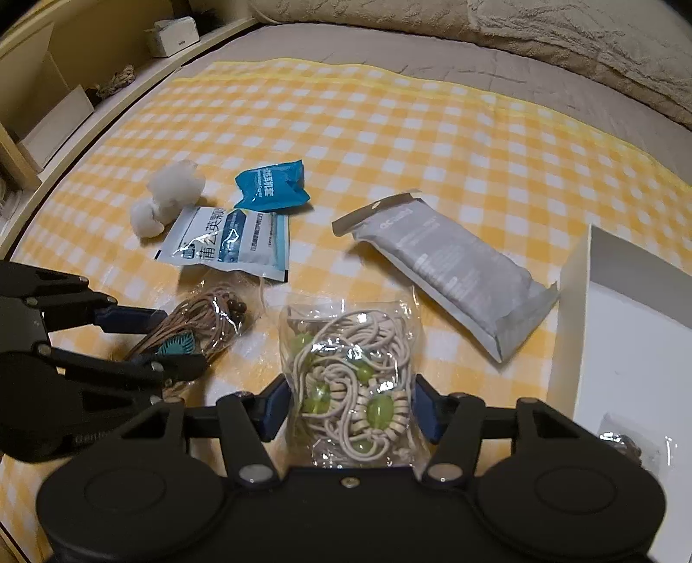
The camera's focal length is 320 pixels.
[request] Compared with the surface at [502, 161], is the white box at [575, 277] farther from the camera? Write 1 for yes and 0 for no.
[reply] 0
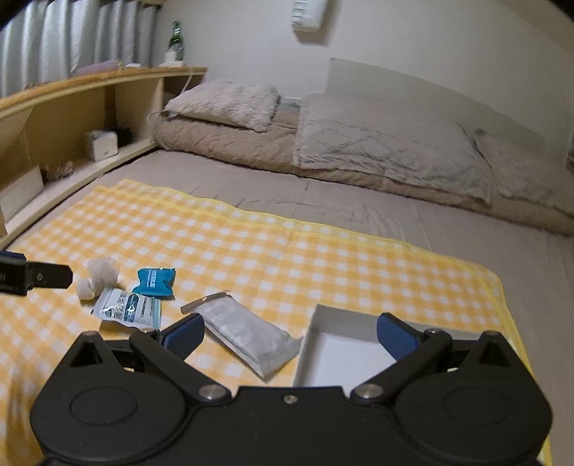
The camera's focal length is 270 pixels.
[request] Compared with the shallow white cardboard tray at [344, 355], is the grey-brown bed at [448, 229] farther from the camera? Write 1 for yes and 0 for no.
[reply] 1
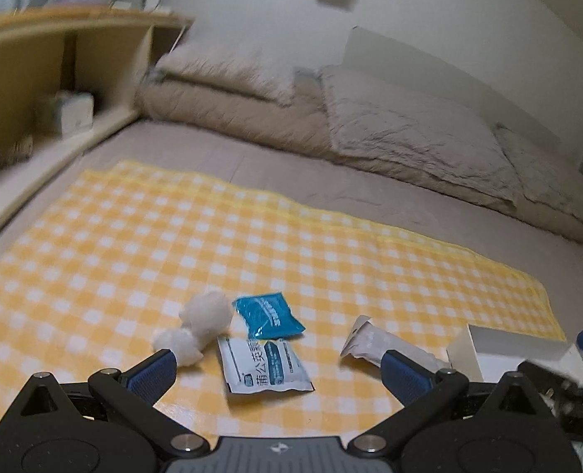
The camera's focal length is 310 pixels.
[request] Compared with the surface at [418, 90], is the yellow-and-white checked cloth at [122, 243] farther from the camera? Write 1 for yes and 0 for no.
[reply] 0
